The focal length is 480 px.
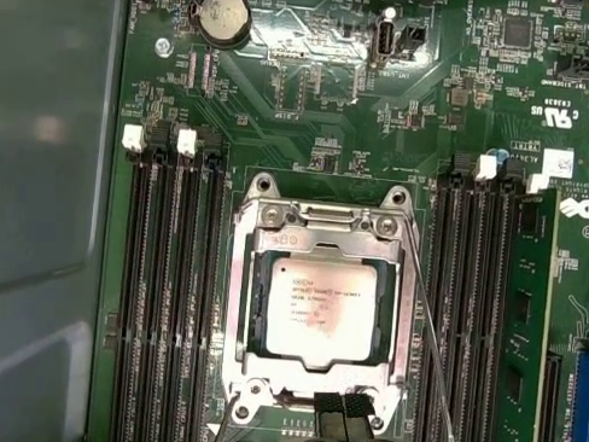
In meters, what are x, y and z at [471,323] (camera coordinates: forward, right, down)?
(0.196, 0.073, 0.042)

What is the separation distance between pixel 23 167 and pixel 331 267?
0.111m

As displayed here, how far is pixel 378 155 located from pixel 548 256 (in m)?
0.074

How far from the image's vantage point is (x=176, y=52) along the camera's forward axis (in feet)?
0.642

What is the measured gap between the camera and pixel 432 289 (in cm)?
19.6

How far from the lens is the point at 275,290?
19.0 centimetres

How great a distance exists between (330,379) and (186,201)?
3.61 inches

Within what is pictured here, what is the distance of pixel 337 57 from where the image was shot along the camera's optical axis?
0.643 feet

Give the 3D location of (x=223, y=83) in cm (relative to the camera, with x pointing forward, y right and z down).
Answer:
(19.6, -2.9, -5.6)

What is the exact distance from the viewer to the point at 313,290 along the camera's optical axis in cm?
19.0

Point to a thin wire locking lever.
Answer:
[433,339]

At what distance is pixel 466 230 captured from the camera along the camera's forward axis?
19.4 centimetres

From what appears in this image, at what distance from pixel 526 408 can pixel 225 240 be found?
0.130 m

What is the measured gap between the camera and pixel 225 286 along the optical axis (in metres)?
0.196

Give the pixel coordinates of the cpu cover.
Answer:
[326, 228]

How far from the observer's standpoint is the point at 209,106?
19.6 centimetres
